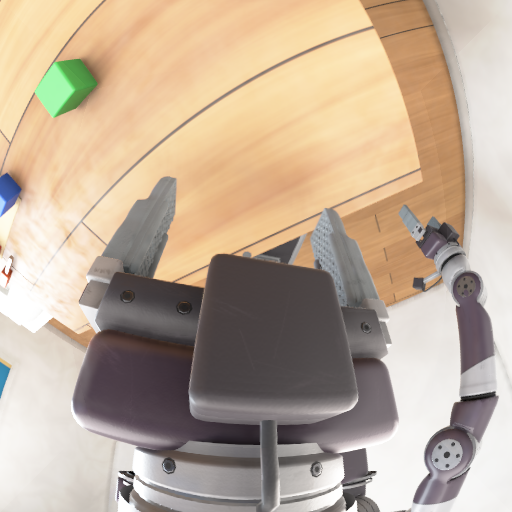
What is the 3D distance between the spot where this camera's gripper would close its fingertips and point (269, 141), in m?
0.052

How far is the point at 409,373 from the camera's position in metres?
1.289

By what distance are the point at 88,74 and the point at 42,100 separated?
37 mm

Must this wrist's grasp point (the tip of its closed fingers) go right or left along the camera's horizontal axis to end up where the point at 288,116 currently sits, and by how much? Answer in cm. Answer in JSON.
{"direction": "right", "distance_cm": 2.7}

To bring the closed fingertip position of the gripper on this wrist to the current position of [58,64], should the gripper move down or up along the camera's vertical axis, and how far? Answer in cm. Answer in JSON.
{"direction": "up", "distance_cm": 9.1}

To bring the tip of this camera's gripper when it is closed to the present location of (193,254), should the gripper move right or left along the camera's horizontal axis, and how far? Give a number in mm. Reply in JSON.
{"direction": "left", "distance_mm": 57}

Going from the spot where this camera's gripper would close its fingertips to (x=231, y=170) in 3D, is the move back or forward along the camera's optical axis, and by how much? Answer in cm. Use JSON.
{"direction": "forward", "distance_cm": 1.9}

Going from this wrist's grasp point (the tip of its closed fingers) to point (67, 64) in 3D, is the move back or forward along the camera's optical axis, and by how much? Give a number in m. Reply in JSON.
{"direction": "back", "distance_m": 0.066}

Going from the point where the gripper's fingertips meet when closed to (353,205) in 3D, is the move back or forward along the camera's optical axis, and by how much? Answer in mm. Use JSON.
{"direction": "forward", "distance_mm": 39}

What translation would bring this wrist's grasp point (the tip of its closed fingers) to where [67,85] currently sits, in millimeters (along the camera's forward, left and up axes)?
(-62, 114, 77)

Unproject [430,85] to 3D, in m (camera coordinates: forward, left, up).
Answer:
(0.656, -0.730, 0.714)

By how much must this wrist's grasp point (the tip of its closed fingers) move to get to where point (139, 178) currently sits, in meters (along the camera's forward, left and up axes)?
(0.021, 0.090, 0.033)

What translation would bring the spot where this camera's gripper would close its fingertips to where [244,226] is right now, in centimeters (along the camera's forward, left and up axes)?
(5.6, 0.5, -0.5)

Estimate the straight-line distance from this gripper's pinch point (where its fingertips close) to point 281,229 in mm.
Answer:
64

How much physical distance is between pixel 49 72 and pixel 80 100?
37mm

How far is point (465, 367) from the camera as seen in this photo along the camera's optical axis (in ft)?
0.823

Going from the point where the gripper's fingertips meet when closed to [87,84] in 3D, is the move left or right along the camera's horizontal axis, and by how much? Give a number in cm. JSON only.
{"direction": "left", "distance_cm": 10.9}

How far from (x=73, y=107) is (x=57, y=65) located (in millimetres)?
41

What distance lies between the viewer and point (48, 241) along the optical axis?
22.0cm

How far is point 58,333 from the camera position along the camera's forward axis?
218.9cm
